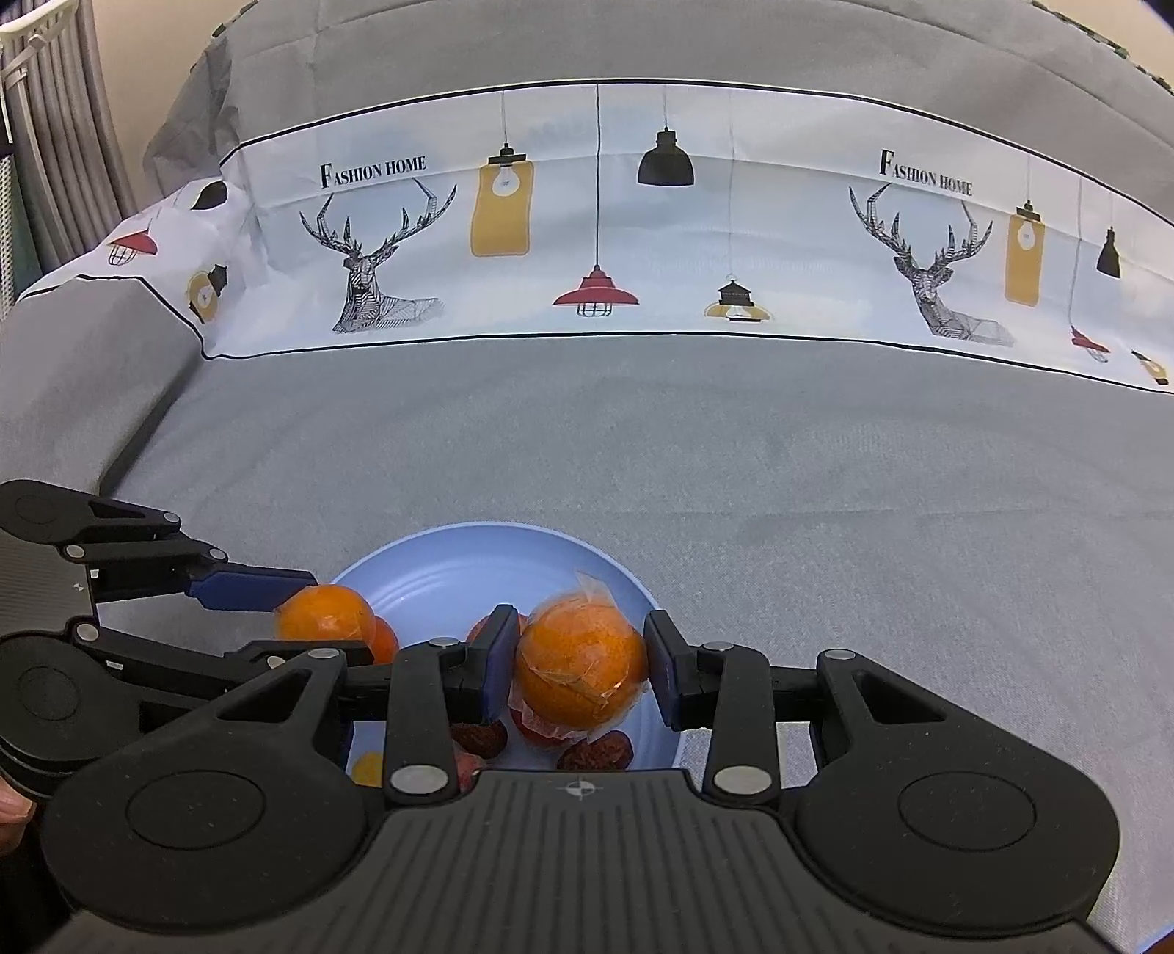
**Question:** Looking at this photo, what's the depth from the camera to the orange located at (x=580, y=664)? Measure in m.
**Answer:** Around 0.119 m.

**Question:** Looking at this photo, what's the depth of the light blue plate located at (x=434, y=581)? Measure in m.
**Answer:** Around 0.291 m.

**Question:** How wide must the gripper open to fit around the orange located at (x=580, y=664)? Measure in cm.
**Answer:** 3.1 cm

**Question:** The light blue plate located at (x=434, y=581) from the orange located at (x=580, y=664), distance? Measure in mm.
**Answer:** Estimated: 190 mm.

